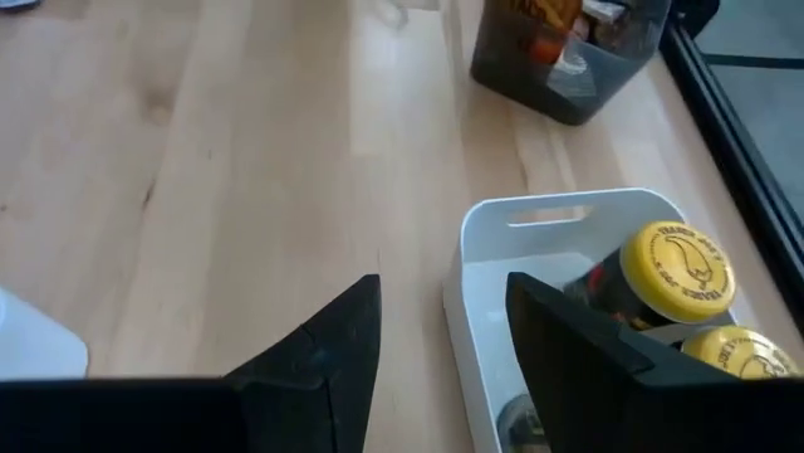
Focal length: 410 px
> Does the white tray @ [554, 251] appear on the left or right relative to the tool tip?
right
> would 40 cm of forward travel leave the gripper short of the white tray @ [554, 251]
no
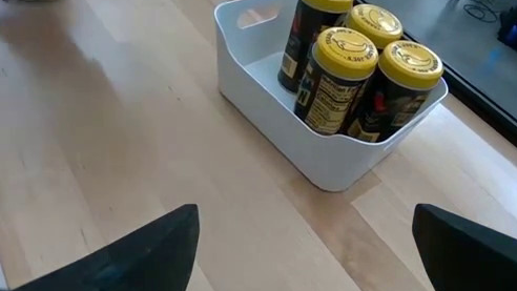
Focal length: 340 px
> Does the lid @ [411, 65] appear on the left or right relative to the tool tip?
right
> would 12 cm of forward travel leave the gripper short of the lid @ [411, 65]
yes
